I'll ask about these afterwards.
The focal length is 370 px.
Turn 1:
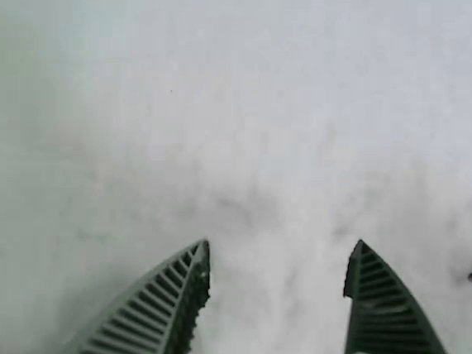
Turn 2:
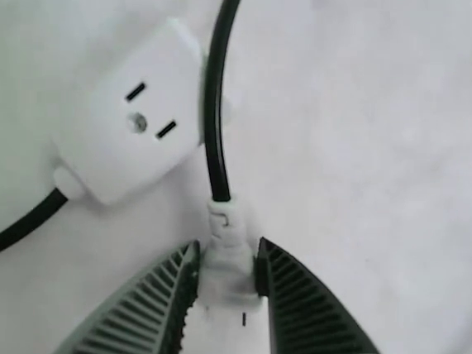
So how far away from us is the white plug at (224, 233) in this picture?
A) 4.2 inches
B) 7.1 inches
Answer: A
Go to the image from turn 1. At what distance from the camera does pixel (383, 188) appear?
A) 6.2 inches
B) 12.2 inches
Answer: A
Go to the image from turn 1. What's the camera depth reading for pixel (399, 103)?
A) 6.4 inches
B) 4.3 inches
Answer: A
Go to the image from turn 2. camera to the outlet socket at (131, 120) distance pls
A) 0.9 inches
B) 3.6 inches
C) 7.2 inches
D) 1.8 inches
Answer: B
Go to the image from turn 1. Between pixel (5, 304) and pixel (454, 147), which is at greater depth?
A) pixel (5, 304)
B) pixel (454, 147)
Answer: B
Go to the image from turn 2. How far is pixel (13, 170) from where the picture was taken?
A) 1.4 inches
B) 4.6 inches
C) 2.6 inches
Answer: B
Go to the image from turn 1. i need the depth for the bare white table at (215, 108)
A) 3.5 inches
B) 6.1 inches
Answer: B
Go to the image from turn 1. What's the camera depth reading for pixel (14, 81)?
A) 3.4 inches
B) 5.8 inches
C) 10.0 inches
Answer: B
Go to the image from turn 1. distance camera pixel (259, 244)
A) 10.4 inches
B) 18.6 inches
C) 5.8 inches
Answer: C
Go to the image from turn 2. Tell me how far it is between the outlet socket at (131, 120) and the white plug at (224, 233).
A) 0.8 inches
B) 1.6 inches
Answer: B
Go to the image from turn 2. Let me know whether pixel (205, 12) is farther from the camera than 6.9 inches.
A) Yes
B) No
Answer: B
